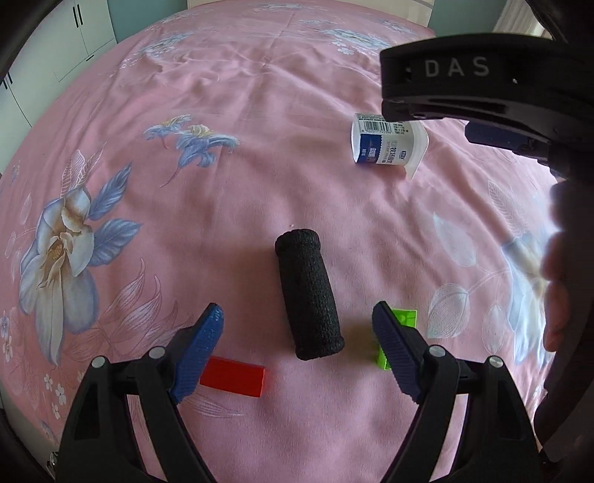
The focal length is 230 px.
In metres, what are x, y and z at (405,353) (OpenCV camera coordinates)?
(0.042, 0.042, 0.076)

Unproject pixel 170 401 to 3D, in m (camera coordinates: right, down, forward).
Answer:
(-0.039, 0.047, 0.049)

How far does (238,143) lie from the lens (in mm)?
204

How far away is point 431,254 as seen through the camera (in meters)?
0.181

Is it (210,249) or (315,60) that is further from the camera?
(315,60)

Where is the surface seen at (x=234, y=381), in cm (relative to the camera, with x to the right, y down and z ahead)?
(-4.0, 8.3, 11.8)

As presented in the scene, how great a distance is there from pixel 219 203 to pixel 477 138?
0.219 m

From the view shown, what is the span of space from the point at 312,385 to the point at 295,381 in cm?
1.2

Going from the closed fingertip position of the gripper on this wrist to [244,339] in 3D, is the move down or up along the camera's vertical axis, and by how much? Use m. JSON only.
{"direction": "down", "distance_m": 0.030}

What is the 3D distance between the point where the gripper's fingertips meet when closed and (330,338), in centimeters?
2.9

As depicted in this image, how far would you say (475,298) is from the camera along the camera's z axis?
164mm

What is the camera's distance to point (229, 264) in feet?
0.546

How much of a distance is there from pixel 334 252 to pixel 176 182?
15.8cm

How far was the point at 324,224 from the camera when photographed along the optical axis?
18.6cm

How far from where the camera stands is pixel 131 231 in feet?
0.542

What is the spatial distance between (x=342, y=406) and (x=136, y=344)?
160mm

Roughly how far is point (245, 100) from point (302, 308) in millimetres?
256

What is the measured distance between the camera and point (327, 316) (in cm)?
13.5

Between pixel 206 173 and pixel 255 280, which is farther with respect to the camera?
pixel 206 173

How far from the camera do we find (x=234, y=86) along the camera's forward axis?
25.7 cm

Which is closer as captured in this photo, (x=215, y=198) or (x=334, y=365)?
(x=334, y=365)

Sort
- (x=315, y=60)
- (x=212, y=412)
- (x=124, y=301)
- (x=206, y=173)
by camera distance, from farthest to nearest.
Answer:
(x=315, y=60)
(x=206, y=173)
(x=124, y=301)
(x=212, y=412)

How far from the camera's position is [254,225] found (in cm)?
17.9

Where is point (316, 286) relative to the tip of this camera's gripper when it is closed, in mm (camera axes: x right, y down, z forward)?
(11, -10, 10)

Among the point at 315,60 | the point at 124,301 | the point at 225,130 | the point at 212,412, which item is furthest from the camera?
the point at 315,60

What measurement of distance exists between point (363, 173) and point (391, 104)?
108mm

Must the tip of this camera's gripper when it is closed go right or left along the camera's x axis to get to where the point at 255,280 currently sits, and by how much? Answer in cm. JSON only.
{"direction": "left", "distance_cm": 3.2}
